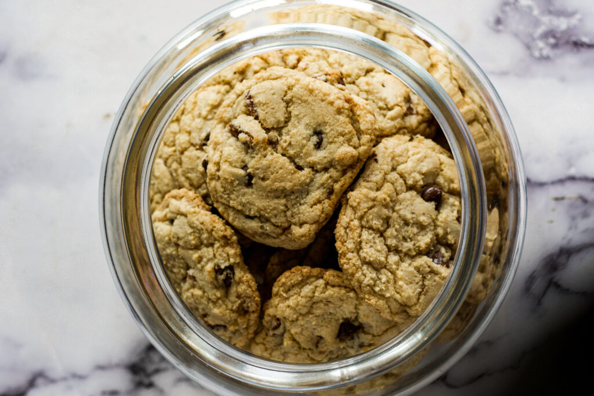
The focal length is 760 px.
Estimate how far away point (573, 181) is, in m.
0.34
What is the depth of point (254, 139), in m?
0.28
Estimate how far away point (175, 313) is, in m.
0.28
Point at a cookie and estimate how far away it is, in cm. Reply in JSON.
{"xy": [401, 226], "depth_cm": 27.8}
